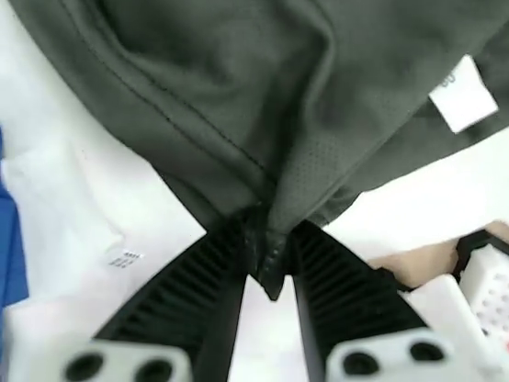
Width-wise, the small white tag seen at (462, 97) comes in at two centimetres.
